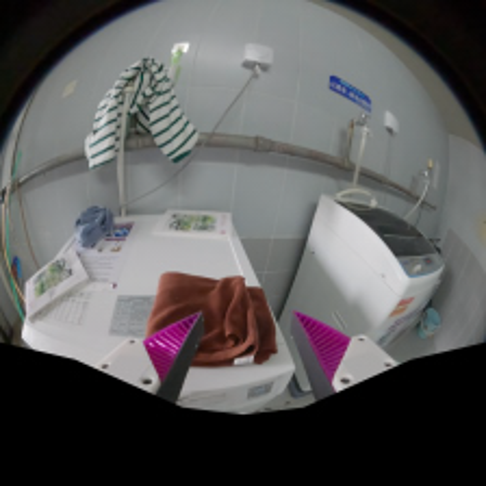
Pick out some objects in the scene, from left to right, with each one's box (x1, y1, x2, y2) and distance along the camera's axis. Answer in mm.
gray pipe: [17, 132, 436, 210], 443 mm
white washing machine: [22, 215, 295, 414], 223 mm
blue-gray crumpled cloth: [76, 206, 113, 247], 448 mm
brown folded cloth: [145, 271, 278, 367], 246 mm
white washing machine: [280, 195, 445, 391], 456 mm
white hose: [334, 189, 378, 208], 703 mm

